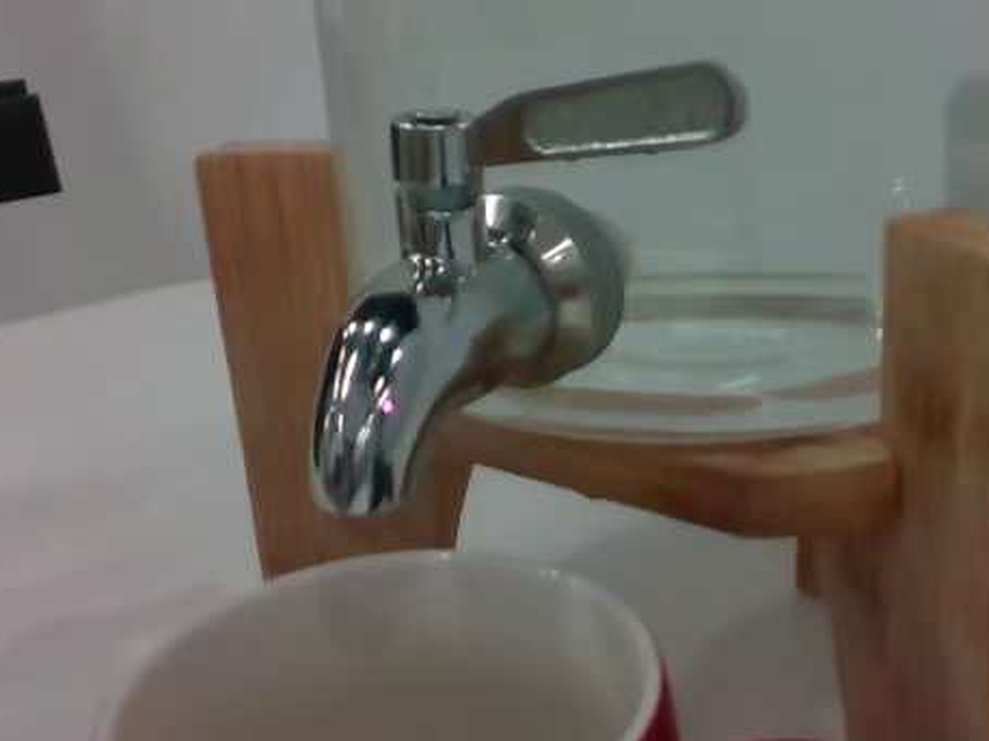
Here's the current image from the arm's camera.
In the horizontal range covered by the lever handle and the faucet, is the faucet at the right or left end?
left

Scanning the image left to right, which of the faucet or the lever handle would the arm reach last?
the lever handle

